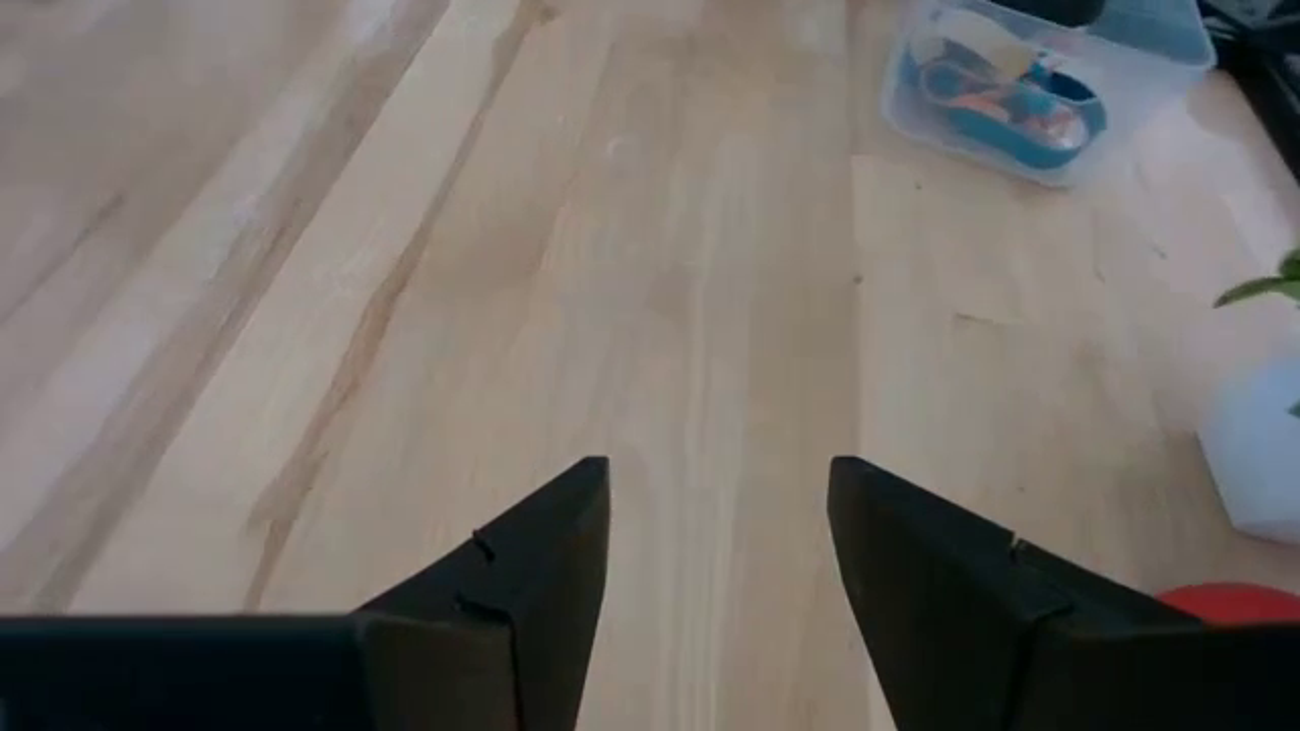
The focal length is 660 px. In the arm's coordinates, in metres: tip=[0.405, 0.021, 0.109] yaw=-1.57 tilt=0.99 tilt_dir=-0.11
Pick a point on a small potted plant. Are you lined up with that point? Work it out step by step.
Small potted plant: pixel (1252, 425)
Spot straight below the gripper: (631, 642)
Error right in the picture ≈ 0.243 m
Error up in the picture ≈ 0.084 m
Picture right, in the arm's axes = (cos(yaw), sin(yaw)) = (cos(-1.57), sin(-1.57)) = (0.001, -1.000)
Picture up, in the arm's axes = (-sin(yaw), cos(yaw)) = (1.000, 0.001)
Move = error right × picture right + error up × picture up = 0.243 × (0.001, -1.000) + 0.084 × (1.000, 0.001) = (0.084, -0.243) m
New position = tip + move = (0.405, 0.021) + (0.084, -0.243) = (0.489, -0.222) m
Length of the move = √(0.084² + (-0.243)²) = 0.257 m
Lined up (within 0.02 m)? 0.257 ≥ 0.02, so no
